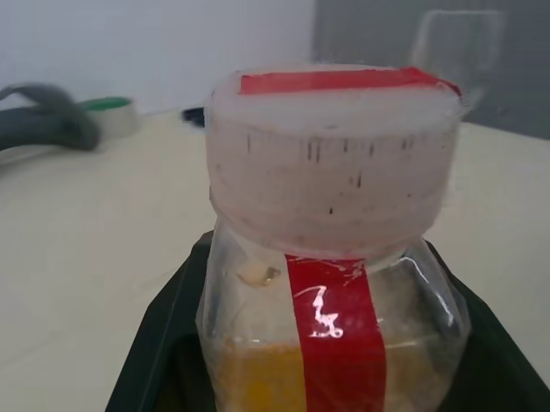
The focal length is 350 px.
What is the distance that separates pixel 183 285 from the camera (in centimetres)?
6.9

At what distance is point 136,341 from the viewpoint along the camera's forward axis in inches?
2.37

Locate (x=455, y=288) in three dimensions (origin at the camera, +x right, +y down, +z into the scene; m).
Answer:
(0.036, 0.016, 0.068)

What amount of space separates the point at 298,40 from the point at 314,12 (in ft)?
0.25

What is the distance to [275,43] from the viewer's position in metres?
0.84

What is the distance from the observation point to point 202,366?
62mm

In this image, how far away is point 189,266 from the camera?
0.235 ft

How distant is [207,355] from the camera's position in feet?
0.20

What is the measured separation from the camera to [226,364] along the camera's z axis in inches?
2.39

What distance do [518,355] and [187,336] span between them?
0.192 ft

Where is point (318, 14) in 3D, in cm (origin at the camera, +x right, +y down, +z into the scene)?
(10.9, -47.8, 85.5)

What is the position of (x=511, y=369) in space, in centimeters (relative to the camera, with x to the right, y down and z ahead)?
(4.1, 2.8, 5.9)

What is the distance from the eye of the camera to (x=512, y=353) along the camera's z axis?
0.199 feet

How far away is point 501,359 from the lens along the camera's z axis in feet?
0.20
